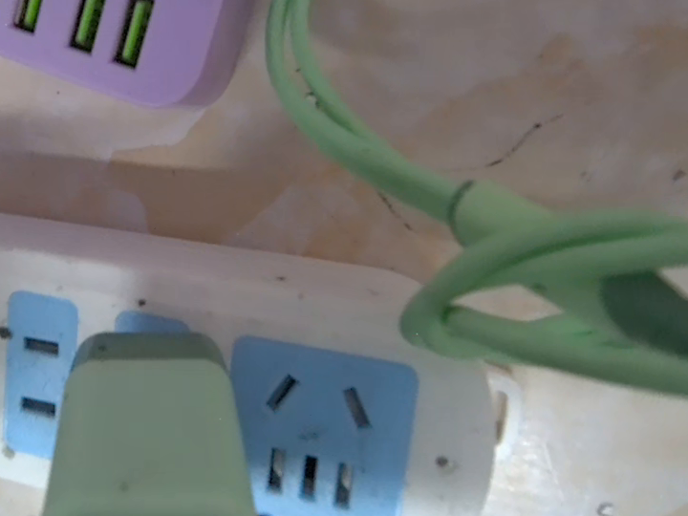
> From the camera's point of view, which is nearer: the green plug at <140, 428> or the white strip at <439, 408>?
The green plug.
> Please give distance of the green plug at <140, 428> from the white strip at <439, 408>.
Roughly 6 cm.
> What's the camera depth reading for the spot at <246, 187>?
Roughly 15 cm.
> What's the camera's distance to the spot at <228, 392>?
Roughly 10 cm.
> How far is the spot at <652, 475> to the spot at <77, 28>?
Roughly 15 cm.
> What's the depth of the spot at <139, 155> in this frame?
Roughly 15 cm.
> Would the spot at <28, 125> be more than 20 cm from the camera in this shot?
No.
